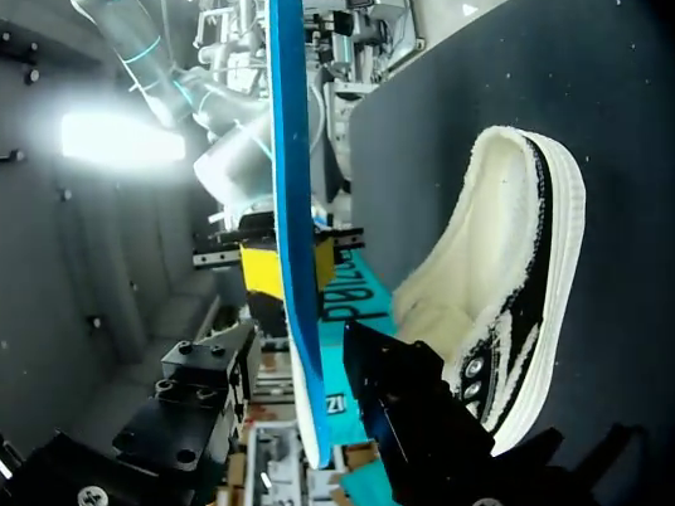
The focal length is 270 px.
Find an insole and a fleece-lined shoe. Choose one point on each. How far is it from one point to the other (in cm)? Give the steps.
Insole: pixel (290, 236), depth ~ 7.5 cm
Fleece-lined shoe: pixel (506, 286), depth ~ 9.1 cm
Difference in the image plane ~ 9.8 cm
Depth difference = 9.1 - 7.5 = 1.6 cm
Straight-line distance = sqrt(difference in the image plane**2 + depth difference**2) = sqrt(9.8**2 + 1.6**2) = 9.9 cm
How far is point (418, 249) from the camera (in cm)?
33.4
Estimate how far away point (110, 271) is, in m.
2.575
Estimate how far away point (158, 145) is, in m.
2.426
